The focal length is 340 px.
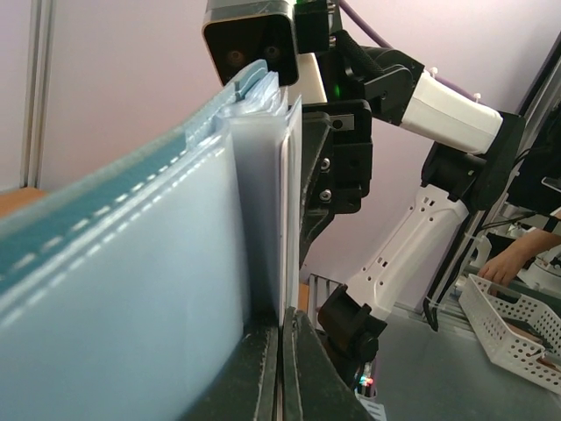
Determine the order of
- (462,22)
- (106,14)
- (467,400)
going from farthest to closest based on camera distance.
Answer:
(106,14), (462,22), (467,400)

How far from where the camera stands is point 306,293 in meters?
0.756

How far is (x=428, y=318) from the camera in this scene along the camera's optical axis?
0.781 meters

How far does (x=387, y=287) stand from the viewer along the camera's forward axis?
0.458m

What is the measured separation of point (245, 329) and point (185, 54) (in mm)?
741

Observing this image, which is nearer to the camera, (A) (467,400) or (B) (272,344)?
(B) (272,344)

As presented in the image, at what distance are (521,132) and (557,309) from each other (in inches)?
27.47

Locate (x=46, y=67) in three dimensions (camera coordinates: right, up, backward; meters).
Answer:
(-0.508, 0.307, -0.745)

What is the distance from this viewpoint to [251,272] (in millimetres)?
88

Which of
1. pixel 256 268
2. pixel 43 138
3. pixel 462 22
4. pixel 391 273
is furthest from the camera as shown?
pixel 43 138

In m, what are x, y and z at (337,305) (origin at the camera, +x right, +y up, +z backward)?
(0.085, -0.138, -0.484)

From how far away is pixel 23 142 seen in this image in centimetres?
78.5

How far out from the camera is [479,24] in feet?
2.076

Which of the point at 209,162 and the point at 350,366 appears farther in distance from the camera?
the point at 350,366

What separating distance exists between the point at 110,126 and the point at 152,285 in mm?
825

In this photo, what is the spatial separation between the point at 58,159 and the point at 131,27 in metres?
0.357

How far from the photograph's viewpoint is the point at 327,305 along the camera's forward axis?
49.4 centimetres

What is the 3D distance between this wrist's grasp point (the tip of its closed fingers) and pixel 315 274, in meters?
0.758

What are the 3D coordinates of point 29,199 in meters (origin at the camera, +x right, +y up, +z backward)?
(-0.558, 0.019, -0.763)

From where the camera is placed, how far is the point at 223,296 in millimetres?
77

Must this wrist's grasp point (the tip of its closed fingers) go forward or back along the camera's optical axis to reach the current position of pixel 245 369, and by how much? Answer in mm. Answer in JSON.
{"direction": "back", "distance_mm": 32}

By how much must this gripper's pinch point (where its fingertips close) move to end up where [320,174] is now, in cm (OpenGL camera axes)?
(2.3, 5.3, -9.6)

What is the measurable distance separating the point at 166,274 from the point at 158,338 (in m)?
0.011

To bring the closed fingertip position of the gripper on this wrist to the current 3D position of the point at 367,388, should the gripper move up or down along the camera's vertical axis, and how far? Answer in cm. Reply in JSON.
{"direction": "down", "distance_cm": 24.7}

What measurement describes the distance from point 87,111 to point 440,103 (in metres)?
0.742

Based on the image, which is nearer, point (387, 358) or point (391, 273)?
point (391, 273)

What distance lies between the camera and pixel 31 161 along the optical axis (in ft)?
2.652
